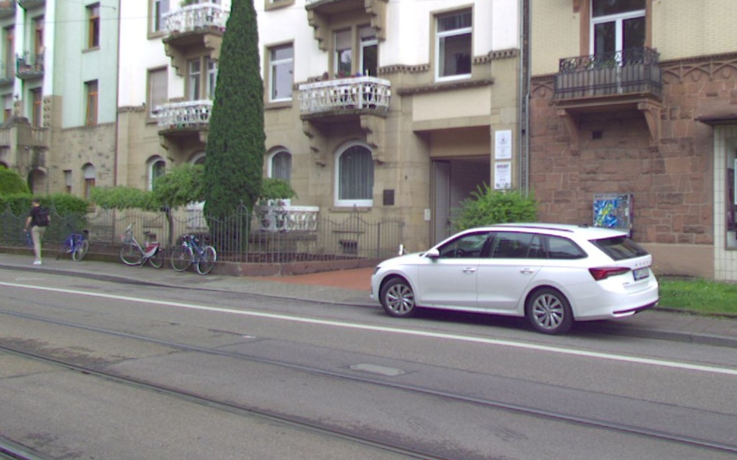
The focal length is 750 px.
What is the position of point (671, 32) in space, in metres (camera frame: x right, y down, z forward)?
(7.19, -4.55, 17.34)

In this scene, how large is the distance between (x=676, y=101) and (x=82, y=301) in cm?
1345

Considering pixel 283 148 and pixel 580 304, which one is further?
pixel 283 148

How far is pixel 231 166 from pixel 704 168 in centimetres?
1144

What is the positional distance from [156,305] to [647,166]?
11654 mm

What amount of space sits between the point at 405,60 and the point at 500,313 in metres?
13.3

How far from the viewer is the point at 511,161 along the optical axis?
65.3 ft

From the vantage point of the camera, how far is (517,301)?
10.5 metres

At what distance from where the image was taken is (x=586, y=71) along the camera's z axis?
17803mm

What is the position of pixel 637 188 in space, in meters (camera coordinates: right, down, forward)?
(6.51, -0.98, 17.88)

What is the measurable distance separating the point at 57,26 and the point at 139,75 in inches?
274

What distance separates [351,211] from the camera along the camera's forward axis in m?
23.4

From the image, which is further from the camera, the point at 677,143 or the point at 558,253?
the point at 677,143

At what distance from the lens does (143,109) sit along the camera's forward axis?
104 ft

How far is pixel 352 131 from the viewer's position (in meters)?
23.6

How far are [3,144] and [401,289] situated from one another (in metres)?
29.5

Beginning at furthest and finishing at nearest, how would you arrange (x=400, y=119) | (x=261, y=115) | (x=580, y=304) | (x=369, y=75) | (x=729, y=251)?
1. (x=369, y=75)
2. (x=400, y=119)
3. (x=261, y=115)
4. (x=729, y=251)
5. (x=580, y=304)

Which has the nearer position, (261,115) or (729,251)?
(729,251)

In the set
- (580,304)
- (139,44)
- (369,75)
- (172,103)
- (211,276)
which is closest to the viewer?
(580,304)

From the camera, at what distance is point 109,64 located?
33345 millimetres

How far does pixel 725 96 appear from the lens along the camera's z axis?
16568 millimetres

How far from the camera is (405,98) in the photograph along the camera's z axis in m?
22.3

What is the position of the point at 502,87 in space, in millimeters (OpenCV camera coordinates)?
(3632, -3759, 20121)
